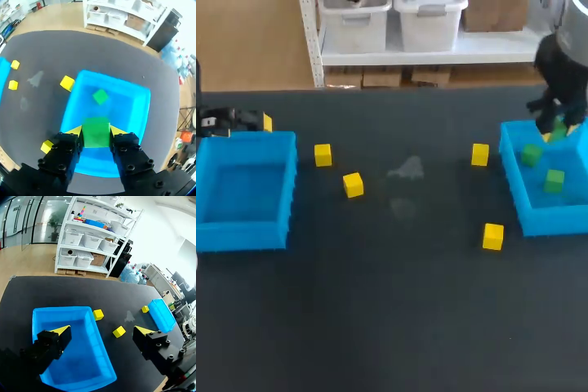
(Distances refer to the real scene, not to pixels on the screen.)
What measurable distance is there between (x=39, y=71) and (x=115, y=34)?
140.0cm

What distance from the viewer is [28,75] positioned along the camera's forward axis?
9.48 inches

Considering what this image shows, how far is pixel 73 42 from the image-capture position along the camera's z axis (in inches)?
10.53

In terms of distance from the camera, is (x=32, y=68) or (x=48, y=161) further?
(x=32, y=68)

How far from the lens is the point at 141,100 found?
7.62 inches

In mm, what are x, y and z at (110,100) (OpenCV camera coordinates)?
(32, 6, 230)

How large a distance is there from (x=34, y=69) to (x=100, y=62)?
0.242 meters

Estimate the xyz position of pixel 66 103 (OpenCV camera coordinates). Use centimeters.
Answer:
(-8.8, 1.5, 23.2)

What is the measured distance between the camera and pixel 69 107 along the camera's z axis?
16.2 cm

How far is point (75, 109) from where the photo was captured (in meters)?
0.222

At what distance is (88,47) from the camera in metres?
0.265

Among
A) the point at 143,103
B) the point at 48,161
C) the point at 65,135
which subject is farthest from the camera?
the point at 143,103

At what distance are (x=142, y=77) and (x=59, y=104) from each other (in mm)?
275

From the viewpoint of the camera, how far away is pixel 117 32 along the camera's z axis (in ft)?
3.621

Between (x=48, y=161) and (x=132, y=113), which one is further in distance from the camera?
(x=132, y=113)

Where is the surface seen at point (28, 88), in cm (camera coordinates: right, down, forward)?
(-25.1, -3.0, 23.3)

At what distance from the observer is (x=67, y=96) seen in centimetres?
23.5

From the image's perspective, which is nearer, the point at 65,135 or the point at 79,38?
the point at 65,135

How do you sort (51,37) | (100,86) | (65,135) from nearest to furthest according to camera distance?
(65,135) < (100,86) < (51,37)

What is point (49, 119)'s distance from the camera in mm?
221

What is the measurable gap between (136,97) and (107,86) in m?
0.090

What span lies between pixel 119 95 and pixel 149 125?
139mm

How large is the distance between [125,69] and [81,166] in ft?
1.082
